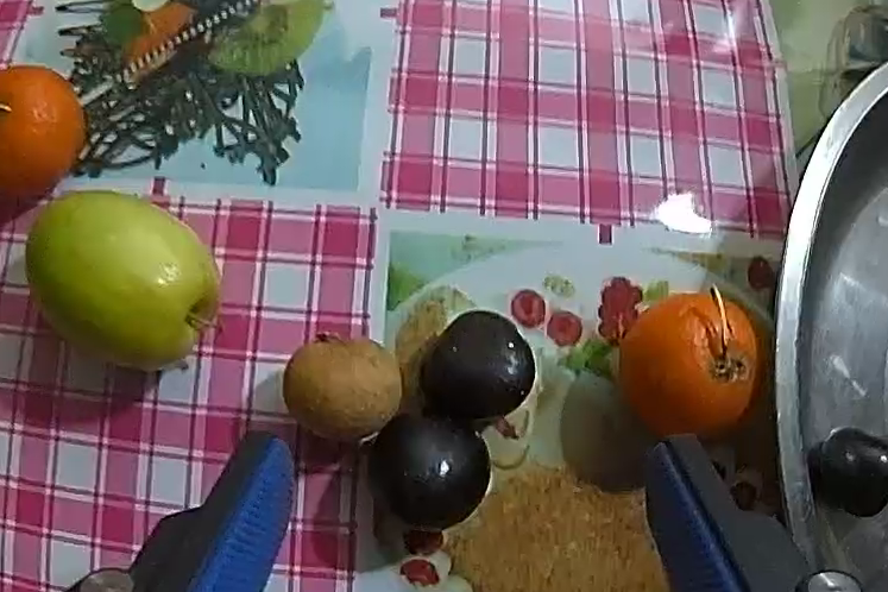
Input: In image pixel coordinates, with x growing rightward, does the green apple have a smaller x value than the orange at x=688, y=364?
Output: Yes.
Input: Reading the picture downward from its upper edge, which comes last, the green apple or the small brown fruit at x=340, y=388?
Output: The small brown fruit.
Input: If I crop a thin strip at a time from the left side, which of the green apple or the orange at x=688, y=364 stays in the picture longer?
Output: The orange.
